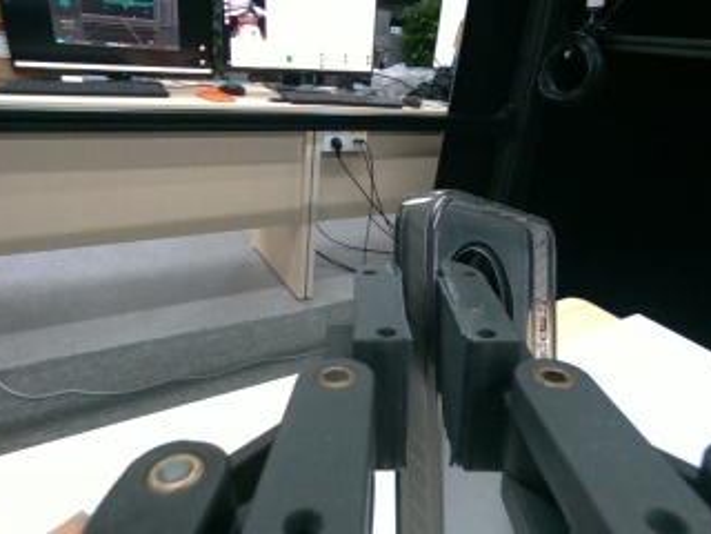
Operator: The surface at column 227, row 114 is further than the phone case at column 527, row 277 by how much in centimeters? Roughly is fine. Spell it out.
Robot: ninety-four centimetres
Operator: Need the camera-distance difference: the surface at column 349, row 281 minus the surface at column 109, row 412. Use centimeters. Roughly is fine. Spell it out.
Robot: seventy centimetres
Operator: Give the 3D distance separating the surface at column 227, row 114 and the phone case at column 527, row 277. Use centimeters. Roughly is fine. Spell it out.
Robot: one hundred five centimetres
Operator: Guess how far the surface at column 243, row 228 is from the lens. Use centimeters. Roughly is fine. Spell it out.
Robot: one hundred seventy-one centimetres
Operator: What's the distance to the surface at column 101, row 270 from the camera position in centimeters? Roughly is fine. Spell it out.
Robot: two hundred eight centimetres
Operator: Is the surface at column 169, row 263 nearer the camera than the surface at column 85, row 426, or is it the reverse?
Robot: the surface at column 85, row 426
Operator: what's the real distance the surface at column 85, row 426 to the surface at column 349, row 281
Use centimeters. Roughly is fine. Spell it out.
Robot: one hundred ten centimetres
